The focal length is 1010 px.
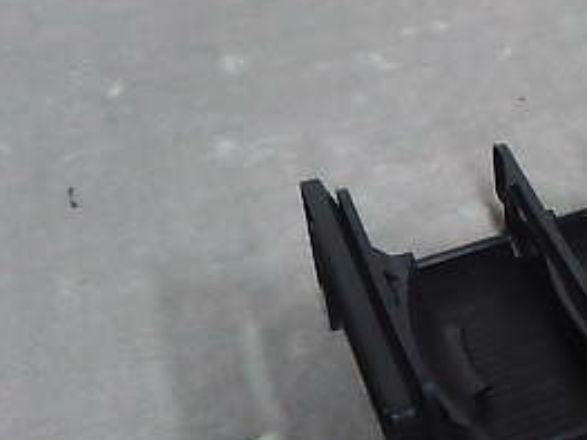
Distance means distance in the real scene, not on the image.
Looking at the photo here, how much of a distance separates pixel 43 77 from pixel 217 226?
0.17m

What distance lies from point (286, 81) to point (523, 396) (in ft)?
0.81

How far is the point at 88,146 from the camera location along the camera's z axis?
1.814ft

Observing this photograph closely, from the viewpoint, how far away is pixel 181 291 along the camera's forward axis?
472 millimetres

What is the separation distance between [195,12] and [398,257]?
0.855 feet

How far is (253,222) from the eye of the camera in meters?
0.50

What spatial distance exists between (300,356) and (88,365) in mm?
89

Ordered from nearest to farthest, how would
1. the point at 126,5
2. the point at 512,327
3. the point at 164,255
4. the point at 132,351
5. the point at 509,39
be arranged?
the point at 512,327, the point at 132,351, the point at 164,255, the point at 509,39, the point at 126,5

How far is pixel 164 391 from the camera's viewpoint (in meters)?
0.43

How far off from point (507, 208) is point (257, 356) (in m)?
0.12

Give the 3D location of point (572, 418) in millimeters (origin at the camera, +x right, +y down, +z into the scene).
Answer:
(107, 78, 382)

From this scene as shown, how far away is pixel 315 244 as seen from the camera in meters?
0.41

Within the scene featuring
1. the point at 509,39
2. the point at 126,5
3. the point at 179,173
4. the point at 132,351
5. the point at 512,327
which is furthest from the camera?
the point at 126,5

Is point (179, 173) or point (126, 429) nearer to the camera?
point (126, 429)

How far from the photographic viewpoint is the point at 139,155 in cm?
54.2

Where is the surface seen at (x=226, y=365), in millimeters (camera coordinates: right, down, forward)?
(-28, 61, 439)

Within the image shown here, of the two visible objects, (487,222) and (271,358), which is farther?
(487,222)

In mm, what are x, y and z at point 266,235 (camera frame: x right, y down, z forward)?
(-12, 7, 488)

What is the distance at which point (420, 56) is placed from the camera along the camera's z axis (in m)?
0.57

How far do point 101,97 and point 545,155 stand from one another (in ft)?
0.81

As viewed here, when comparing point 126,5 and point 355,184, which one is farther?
point 126,5

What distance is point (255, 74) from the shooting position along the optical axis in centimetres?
57.7

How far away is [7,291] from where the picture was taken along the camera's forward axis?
0.49 metres
